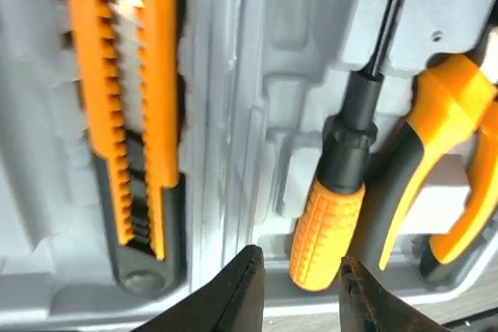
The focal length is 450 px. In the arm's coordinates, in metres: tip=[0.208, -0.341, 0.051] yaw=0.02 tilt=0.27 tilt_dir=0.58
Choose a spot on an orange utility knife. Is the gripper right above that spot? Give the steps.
Orange utility knife: pixel (135, 113)
Where the gripper would land: (285, 218)
Gap right in the image ≈ -0.042 m
Gap up in the image ≈ 0.048 m
Image right, in the arm's axes = (cos(yaw), sin(yaw)) = (cos(0.02), sin(0.02)) = (1.000, 0.020)
Image up, in the arm's axes = (-sin(yaw), cos(yaw)) = (-0.020, 1.000)
Move = gap right × image right + gap up × image up = -0.042 × (1.000, 0.020) + 0.048 × (-0.020, 1.000) = (-0.043, 0.047) m
New position = tip + move = (0.208, -0.341) + (-0.043, 0.047) = (0.165, -0.294) m
Length of the move = √((-0.043)² + 0.047²) = 0.064 m
Lined up (within 0.02 m)? 0.064 ≥ 0.02, so no
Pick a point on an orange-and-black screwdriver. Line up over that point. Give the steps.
Orange-and-black screwdriver: pixel (331, 201)
Where the gripper would land: (285, 218)
Gap right in the image ≈ 0.015 m
Gap up in the image ≈ 0.010 m
Image right, in the arm's axes = (cos(yaw), sin(yaw)) = (cos(0.02), sin(0.02)) = (1.000, 0.020)
Image up, in the arm's axes = (-sin(yaw), cos(yaw)) = (-0.020, 1.000)
Move = gap right × image right + gap up × image up = 0.015 × (1.000, 0.020) + 0.010 × (-0.020, 1.000) = (0.015, 0.010) m
New position = tip + move = (0.208, -0.341) + (0.015, 0.010) = (0.223, -0.331) m
Length of the move = √(0.015² + 0.010²) = 0.018 m
Lined up before the move (within 0.02 m)? 0.018 < 0.02, so yes
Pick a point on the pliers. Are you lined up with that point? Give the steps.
Pliers: pixel (446, 101)
Where the gripper would land: (285, 218)
Gap right in the image ≈ 0.050 m
Gap up in the image ≈ 0.046 m
Image right, in the arm's axes = (cos(yaw), sin(yaw)) = (cos(0.02), sin(0.02)) = (1.000, 0.020)
Image up, in the arm's axes = (-sin(yaw), cos(yaw)) = (-0.020, 1.000)
Move = gap right × image right + gap up × image up = 0.050 × (1.000, 0.020) + 0.046 × (-0.020, 1.000) = (0.049, 0.047) m
New position = tip + move = (0.208, -0.341) + (0.049, 0.047) = (0.257, -0.294) m
Length of the move = √(0.049² + 0.047²) = 0.068 m
Lined up (within 0.02 m)? 0.068 ≥ 0.02, so no
